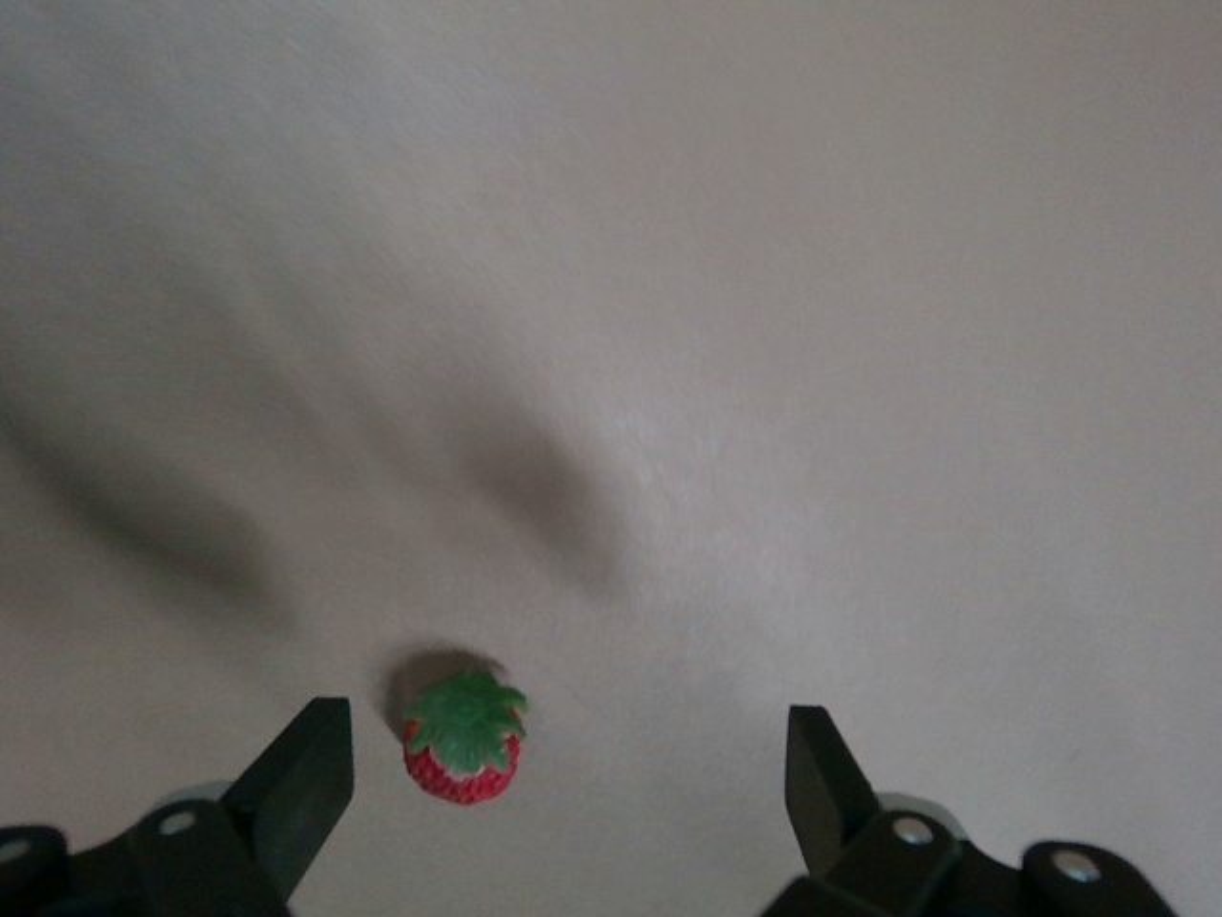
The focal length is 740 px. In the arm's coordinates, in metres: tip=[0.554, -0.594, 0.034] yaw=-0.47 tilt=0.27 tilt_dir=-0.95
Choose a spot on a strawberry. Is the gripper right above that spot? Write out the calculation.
Strawberry: pixel (464, 734)
Where the gripper would land: (544, 665)
Offset right in the image ≈ -0.022 m
Offset up in the image ≈ -0.008 m
Image right, in the arm's axes = (cos(yaw), sin(yaw)) = (cos(-0.47), sin(-0.47)) = (0.892, -0.453)
Image up, in the arm's axes = (-sin(yaw), cos(yaw)) = (0.453, 0.892)
Move = offset right × image right + offset up × image up = -0.022 × (0.892, -0.453) + (-0.008) × (0.453, 0.892) = (-0.023, 0.003) m
Target = tip + move = (0.554, -0.594) + (-0.023, 0.003) = (0.531, -0.591) m
Distance to move = √((-0.023)² + 0.003²) = 0.023 m
Lined up (within 0.02 m)? 0.023 ≥ 0.02, so no
